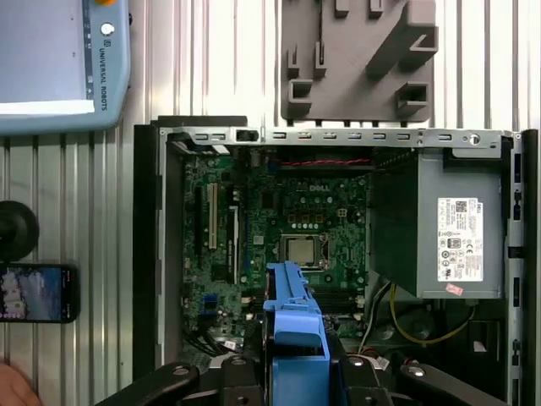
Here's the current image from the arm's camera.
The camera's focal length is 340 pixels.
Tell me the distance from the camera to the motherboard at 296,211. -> 44.7 cm
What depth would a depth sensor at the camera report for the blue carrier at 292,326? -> 12.1 cm
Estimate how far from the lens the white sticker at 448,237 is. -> 30.8 cm
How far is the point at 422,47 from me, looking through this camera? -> 45.0 cm
